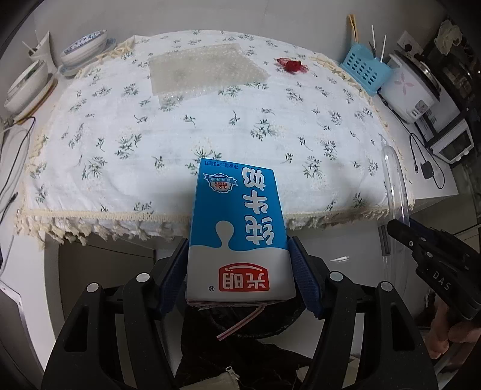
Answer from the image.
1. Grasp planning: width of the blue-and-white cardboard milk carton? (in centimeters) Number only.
6.1
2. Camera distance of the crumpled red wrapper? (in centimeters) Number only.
33.8
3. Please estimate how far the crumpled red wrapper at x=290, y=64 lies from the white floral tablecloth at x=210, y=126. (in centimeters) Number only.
27.5
